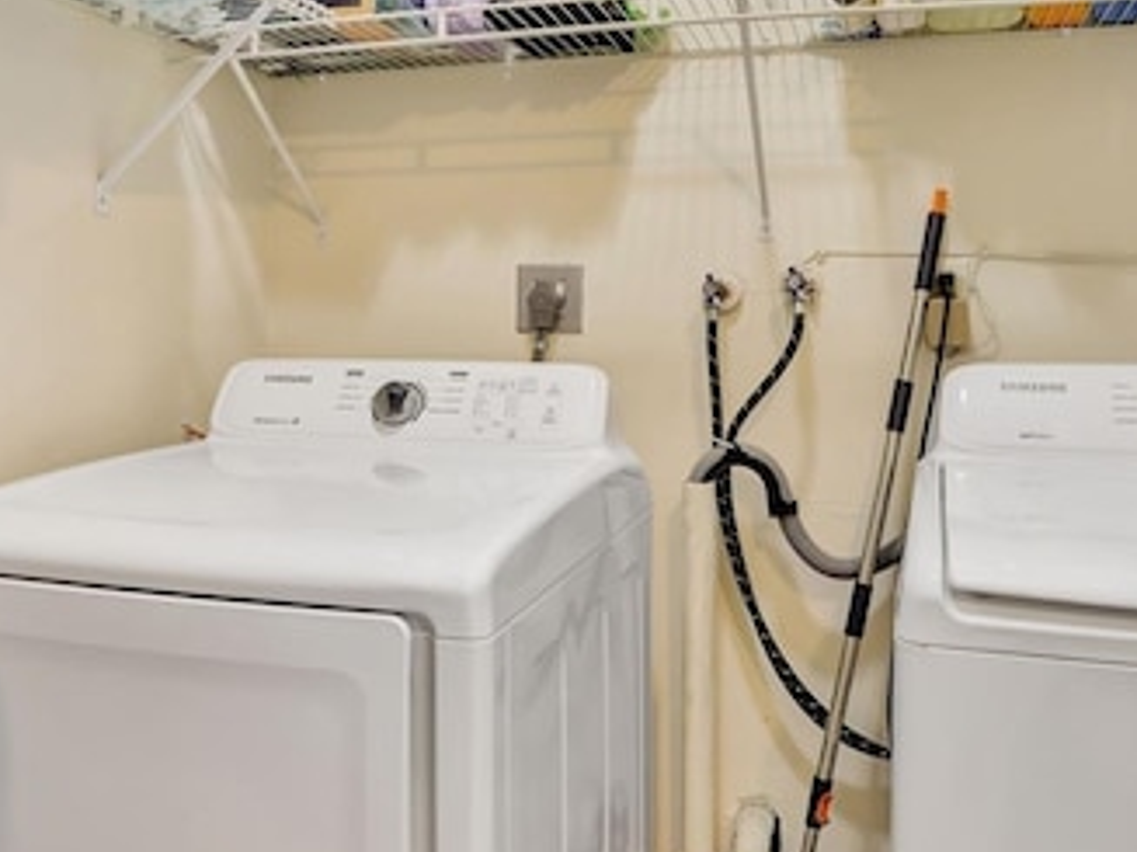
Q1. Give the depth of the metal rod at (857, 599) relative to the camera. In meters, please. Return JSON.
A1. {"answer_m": 1.578}

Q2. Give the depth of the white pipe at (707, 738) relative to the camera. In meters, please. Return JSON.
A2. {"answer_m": 1.789}

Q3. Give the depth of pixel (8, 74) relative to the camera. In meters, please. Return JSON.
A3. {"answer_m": 1.472}

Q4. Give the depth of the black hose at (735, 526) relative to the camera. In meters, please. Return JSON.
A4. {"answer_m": 1.764}

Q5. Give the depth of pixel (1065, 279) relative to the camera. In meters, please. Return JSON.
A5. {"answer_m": 1.681}

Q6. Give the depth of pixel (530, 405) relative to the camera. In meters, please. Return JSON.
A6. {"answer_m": 1.636}

